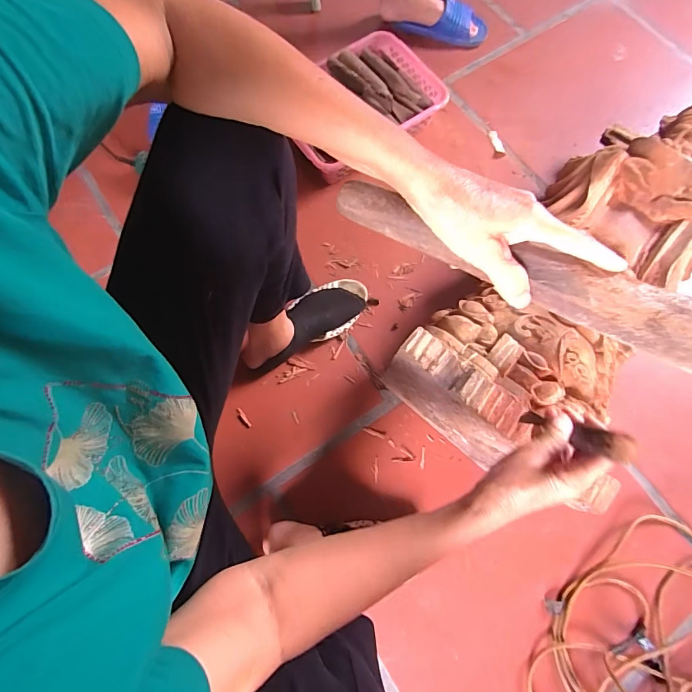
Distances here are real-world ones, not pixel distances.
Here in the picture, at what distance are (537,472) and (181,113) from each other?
1.417 ft

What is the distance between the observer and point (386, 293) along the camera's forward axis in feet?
2.465

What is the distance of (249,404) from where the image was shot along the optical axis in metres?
0.695

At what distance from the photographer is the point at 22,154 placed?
0.196 meters

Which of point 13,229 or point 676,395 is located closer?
point 13,229

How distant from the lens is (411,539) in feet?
1.190

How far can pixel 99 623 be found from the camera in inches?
8.61

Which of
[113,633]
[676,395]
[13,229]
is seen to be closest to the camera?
[13,229]

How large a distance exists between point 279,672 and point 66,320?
0.982ft

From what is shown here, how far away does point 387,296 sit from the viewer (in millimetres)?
751

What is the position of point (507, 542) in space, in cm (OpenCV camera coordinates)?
(24.9, 30.3, 63.5)

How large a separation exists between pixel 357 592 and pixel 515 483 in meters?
0.168

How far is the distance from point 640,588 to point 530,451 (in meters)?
0.439

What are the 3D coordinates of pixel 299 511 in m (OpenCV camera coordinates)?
(-0.075, 0.263, 0.639)

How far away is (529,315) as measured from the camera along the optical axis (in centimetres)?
53.0

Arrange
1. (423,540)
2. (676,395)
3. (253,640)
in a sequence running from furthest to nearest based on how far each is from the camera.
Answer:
(676,395), (423,540), (253,640)

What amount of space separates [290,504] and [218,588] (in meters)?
0.317

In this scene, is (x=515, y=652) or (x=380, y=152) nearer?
(x=380, y=152)

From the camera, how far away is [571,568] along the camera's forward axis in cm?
62.6

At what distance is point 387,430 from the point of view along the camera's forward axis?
69.0 centimetres

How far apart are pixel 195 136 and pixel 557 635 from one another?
0.785 meters

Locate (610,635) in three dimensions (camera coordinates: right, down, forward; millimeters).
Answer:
(384, 422, 606)

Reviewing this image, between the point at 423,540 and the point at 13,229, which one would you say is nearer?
the point at 13,229
